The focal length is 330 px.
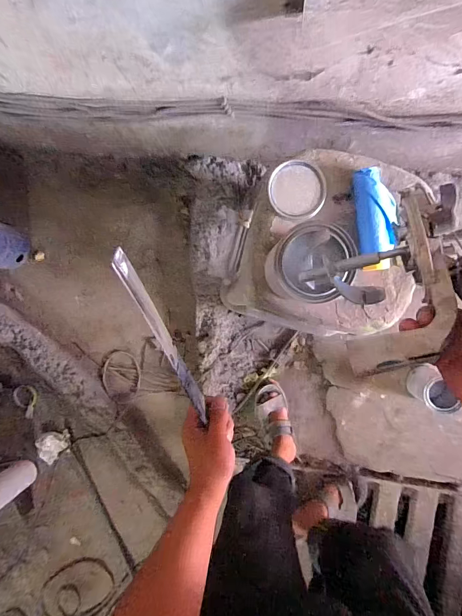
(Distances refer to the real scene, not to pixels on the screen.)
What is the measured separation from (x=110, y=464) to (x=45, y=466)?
9.51 inches

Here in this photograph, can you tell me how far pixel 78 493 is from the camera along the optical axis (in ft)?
4.174

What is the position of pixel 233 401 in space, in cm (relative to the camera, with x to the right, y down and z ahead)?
(1.0, 32.3, 114.3)

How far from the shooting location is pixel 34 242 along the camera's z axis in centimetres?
123.4

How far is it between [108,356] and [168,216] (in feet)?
1.823

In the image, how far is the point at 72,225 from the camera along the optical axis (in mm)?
1255

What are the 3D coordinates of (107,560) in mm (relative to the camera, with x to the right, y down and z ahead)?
(-460, 942, 1232)

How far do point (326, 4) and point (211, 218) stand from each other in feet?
2.082

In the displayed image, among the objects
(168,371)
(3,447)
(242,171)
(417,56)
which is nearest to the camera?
(417,56)

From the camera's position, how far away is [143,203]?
1.217 m

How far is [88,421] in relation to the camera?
116.5 centimetres

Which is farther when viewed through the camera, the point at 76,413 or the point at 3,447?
the point at 3,447

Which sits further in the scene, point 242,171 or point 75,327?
point 75,327

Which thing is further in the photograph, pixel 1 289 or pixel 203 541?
pixel 1 289

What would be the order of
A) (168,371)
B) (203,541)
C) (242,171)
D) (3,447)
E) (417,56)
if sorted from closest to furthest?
(203,541) < (417,56) < (242,171) < (168,371) < (3,447)

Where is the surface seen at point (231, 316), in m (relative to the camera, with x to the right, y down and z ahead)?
(0.001, 0.028, 1.111)

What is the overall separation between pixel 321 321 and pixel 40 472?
4.102ft

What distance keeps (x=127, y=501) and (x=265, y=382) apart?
0.692 metres

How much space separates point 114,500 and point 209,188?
117.7 centimetres

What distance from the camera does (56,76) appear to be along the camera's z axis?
74.8cm

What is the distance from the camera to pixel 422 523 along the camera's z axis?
3.674 feet

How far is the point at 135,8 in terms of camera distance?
52.9cm

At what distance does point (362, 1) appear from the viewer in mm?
478
